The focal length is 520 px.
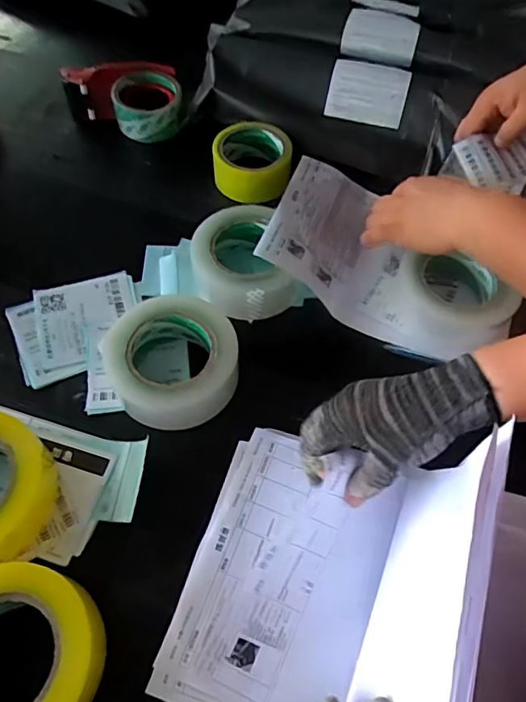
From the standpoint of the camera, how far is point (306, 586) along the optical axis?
1.370 feet

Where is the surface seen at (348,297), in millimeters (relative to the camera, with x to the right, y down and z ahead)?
(94, -59, 572)

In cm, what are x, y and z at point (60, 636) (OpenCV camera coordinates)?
(-14.5, 20.5, 37.3)

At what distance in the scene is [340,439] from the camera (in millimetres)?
395

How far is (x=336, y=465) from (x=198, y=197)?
1.351 ft

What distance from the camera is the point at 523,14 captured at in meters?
0.808

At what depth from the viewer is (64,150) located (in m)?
0.701

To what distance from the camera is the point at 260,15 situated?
758mm

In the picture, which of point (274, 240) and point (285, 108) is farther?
point (285, 108)

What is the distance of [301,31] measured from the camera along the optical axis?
75.1cm

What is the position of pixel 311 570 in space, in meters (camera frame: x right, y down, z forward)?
(0.039, 0.177, 0.420)

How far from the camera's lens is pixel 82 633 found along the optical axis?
0.381 meters

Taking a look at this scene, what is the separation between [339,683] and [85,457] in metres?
0.285

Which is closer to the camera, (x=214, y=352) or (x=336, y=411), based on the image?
(x=336, y=411)

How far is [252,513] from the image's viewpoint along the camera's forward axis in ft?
1.477

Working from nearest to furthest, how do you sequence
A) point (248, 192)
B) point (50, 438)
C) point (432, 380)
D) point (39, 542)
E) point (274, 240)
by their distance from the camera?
1. point (432, 380)
2. point (39, 542)
3. point (50, 438)
4. point (274, 240)
5. point (248, 192)

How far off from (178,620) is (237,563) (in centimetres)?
6.2

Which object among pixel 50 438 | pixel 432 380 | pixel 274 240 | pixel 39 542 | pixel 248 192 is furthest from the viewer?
pixel 248 192

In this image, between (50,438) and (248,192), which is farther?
(248,192)

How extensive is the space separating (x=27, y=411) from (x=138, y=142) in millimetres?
414

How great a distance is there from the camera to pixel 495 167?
1.988 feet

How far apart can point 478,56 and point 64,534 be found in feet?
2.594

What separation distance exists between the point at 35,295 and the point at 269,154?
34.9cm
